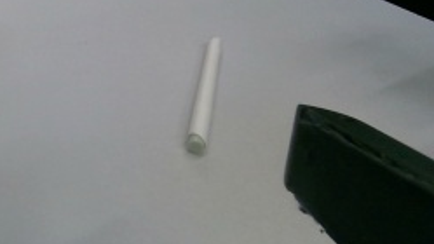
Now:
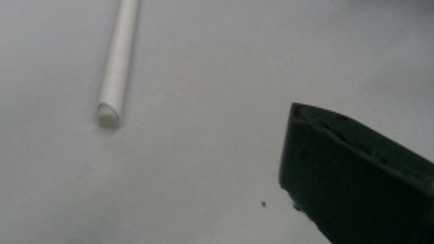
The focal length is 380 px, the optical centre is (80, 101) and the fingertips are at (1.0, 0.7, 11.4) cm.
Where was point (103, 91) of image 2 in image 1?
[193, 125]
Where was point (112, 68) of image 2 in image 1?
[199, 109]
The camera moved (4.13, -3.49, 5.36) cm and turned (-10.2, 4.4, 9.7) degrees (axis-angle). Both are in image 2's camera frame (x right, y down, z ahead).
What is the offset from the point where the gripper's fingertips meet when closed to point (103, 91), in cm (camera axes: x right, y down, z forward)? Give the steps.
Match in image 1: (193, 125)
Lens distortion: small
With the camera's turn undone = (193, 125) rotated by (10.2, -4.4, -9.7) degrees = (159, 41)
Parallax in x = 159 − 103 = 56 px
Pixels from centre = 159 − 80 = 79 px
Depth = (focal length × move right − pixels from centre × move ahead) / parallax = (380 × 4.13 − 79 × 5.36) / 56 = (1569.4 − 423.44) / 56 = 1145.96 / 56 = 20.5 cm
Right of the camera = (x − centre x) × depth / focal length = (103 − 80) × 20.5 / 380 = 1.2 cm
Down from the camera = (y − centre y) × depth / focal length = (91 − 101) × 20.5 / 380 = -0.5 cm
From the fingertips = (right, down, depth) − fingertips = (1.2, -0.5, 20.5) − (1.0, 0.7, 11.4) = (0.2, -1.2, 9.1) cm
Between the fingers? no
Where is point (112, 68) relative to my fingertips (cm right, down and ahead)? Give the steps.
Match in image 1: (199, 109)
Lens distortion: small
With the camera's turn undone = (199, 109) rotated by (10.2, -4.4, -9.7) degrees = (163, 24)
Parallax in x = 163 − 112 = 51 px
Pixels from centre = 163 − 80 = 83 px
Depth = (focal length × move right − pixels from centre × move ahead) / parallax = (380 × 4.13 − 83 × 5.36) / 51 = (1569.4 − 444.88) / 51 = 1124.52 / 51 = 22.0 cm
Right of the camera = (x − centre x) × depth / focal length = (112 − 80) × 22.0 / 380 = 1.9 cm
Down from the camera = (y − centre y) × depth / focal length = (68 − 101) × 22.0 / 380 = -1.9 cm
From the fingertips = (right, down, depth) − fingertips = (1.9, -1.9, 22.0) − (1.0, 0.7, 11.4) = (0.9, -2.6, 10.6) cm
Between the fingers? no
